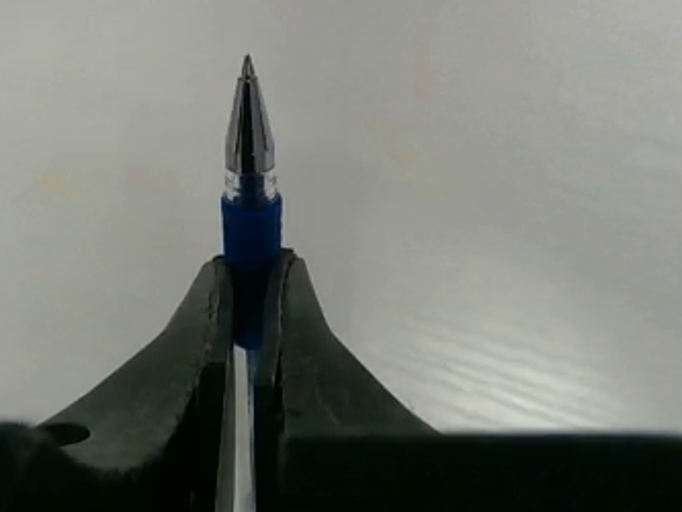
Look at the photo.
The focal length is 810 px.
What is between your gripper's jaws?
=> A pen is held between my gripper's jaws.
What's the straight distance from the point at (644, 246) over to the blue pen near (248, 214)? (in mm)
=> About 148 mm.
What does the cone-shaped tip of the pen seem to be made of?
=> It looks like shiny, silvery metal.
depth from camera for the blue pen near (248, 214)
(in mm)
=> About 135 mm.
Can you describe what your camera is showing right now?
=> I see my dark gripper jaws holding a blue-gripped pen with its tip pointing away from me, over a plain pale surface.
